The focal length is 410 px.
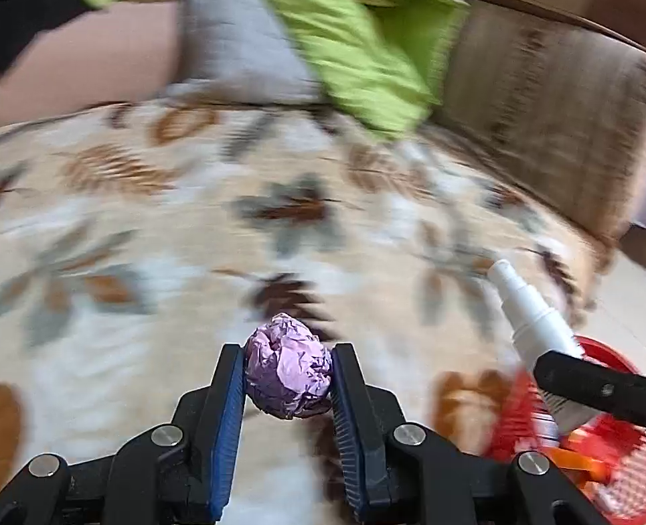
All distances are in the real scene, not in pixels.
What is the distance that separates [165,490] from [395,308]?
0.296 meters

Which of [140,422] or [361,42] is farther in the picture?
[361,42]

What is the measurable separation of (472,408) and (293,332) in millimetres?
240

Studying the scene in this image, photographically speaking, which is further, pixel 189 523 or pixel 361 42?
pixel 361 42

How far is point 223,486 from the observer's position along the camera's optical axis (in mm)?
74

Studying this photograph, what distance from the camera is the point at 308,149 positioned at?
1.879ft

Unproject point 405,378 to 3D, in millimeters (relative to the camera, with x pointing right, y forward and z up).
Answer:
(62, 293, -86)

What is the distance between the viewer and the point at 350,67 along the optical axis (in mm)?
693

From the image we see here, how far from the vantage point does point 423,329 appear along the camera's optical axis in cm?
33.7

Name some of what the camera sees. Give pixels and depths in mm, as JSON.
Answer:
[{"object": "cream leaf-patterned fleece blanket", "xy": [37, 272], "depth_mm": 283}]

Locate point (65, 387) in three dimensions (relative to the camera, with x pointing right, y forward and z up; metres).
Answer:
(-0.162, 0.217, -0.082)

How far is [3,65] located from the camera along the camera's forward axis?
454 millimetres

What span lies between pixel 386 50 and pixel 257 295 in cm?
65.4

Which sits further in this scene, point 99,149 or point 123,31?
point 123,31

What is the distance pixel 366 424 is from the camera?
0.277 feet

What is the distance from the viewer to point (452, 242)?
0.454 metres

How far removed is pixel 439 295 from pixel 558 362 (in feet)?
0.711

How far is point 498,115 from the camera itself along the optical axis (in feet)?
2.238
